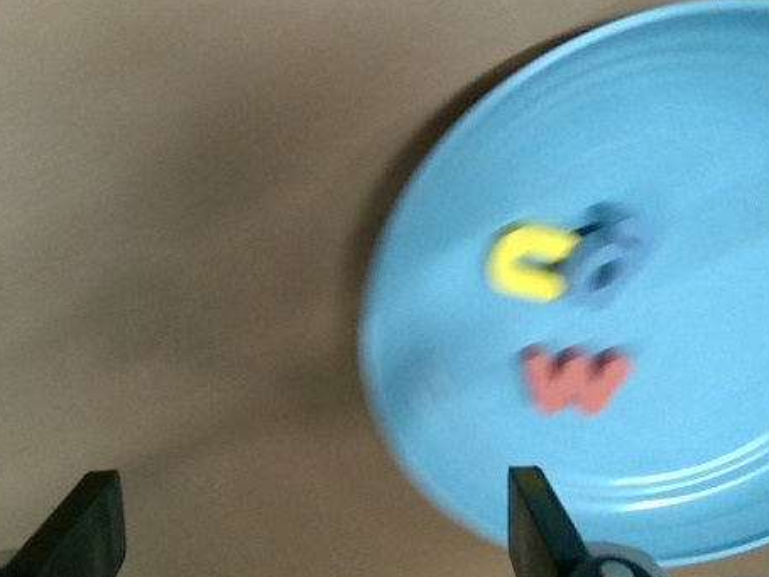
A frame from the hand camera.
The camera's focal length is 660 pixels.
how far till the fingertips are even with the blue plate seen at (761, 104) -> About 1.6 inches.
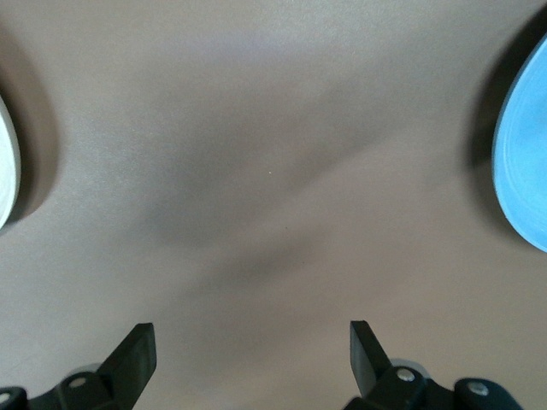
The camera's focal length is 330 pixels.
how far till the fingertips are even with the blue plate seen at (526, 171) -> About 2.5 inches.
